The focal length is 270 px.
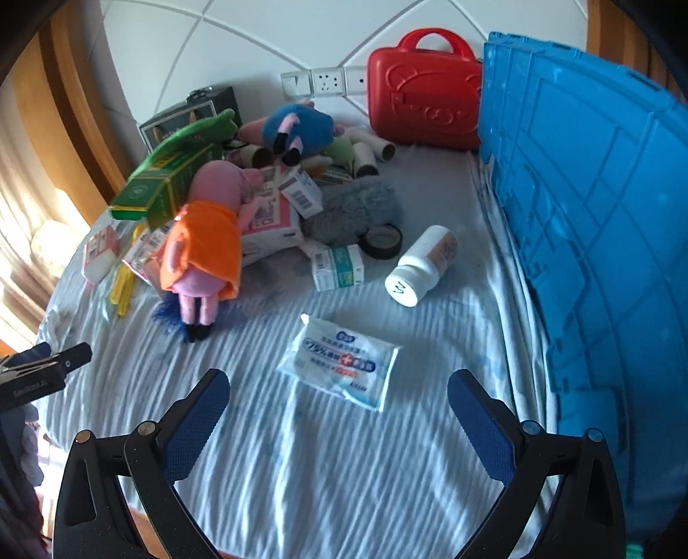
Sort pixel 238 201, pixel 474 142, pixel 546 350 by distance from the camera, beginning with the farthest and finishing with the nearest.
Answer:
pixel 474 142 > pixel 238 201 > pixel 546 350

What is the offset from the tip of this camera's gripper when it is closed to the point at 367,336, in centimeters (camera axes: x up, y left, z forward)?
(-1.2, -2.8, 15.7)

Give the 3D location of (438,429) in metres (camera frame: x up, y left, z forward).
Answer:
(-0.134, -0.096, 0.222)

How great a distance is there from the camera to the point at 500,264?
30.7cm

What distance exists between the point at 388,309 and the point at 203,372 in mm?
238

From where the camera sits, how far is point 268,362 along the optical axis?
0.928 feet

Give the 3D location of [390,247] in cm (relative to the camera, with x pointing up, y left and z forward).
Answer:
(5.8, -6.5, 33.6)

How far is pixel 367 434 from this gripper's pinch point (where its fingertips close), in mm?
145

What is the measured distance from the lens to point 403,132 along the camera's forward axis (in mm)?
490

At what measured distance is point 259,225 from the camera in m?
0.306

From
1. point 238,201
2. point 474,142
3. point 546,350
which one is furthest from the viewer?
point 474,142

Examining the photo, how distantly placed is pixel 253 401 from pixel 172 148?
1.207ft

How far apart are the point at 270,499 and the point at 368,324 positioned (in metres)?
0.220

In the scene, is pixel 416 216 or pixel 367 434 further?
pixel 416 216

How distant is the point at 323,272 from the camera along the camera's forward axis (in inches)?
12.07

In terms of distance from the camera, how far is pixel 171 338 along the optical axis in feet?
1.034

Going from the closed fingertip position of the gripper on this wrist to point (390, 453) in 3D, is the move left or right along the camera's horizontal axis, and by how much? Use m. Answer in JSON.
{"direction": "right", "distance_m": 0.046}

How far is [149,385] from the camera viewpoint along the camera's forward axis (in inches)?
11.01

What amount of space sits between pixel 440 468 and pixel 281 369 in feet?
0.642

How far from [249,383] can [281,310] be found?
97 millimetres

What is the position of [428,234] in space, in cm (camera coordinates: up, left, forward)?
(6.9, -10.7, 30.4)

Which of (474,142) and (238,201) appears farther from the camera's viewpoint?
(474,142)

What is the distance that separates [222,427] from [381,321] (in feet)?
0.715

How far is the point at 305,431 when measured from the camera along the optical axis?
23.7 cm

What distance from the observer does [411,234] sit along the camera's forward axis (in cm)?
35.7

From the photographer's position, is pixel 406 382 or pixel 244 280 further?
pixel 244 280

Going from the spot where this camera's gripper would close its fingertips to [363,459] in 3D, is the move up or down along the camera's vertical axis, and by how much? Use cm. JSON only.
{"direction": "down", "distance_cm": 12.2}
